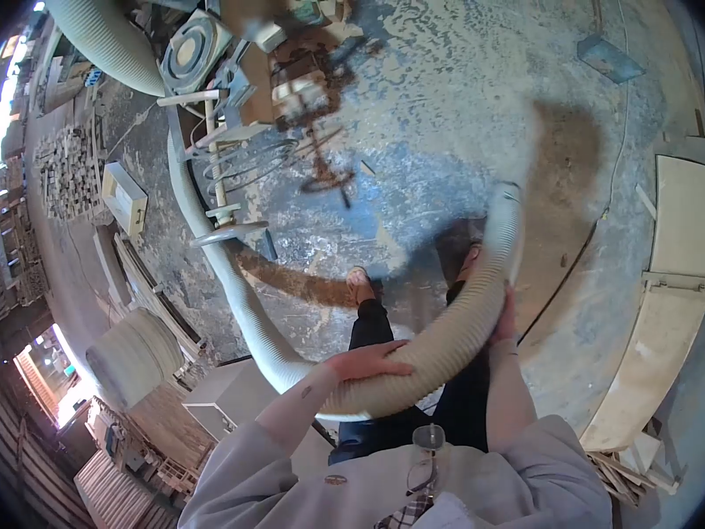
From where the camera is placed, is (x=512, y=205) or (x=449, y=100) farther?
(x=449, y=100)

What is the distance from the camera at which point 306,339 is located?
1514 millimetres

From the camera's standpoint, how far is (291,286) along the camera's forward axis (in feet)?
4.549

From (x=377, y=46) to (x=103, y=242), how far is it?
8.745 feet

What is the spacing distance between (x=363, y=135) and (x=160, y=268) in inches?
68.95

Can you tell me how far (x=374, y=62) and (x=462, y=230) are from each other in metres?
0.792

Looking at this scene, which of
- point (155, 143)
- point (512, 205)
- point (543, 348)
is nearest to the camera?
point (512, 205)

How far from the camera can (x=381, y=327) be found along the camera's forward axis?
109.3cm

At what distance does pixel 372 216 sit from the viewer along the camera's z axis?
112.7 centimetres

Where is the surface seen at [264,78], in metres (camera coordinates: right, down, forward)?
(-0.236, -0.493, 0.572)

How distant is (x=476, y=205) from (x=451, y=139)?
11.04 inches

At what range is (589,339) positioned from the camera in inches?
39.23

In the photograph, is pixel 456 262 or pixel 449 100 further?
pixel 456 262

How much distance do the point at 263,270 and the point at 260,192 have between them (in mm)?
414

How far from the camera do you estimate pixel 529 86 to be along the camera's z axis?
738 mm

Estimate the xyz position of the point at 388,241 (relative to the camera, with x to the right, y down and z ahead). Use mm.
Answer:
(151, -100, 1154)

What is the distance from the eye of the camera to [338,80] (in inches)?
37.07

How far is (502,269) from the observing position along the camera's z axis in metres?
0.600

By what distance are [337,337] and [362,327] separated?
36.7cm

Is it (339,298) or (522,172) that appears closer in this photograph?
(522,172)

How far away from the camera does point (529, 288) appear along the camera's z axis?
39.38 inches

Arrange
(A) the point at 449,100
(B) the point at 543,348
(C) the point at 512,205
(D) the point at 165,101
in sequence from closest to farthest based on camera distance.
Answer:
(D) the point at 165,101
(C) the point at 512,205
(A) the point at 449,100
(B) the point at 543,348

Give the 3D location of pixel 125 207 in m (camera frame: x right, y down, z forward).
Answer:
(-1.802, -0.451, 1.559)
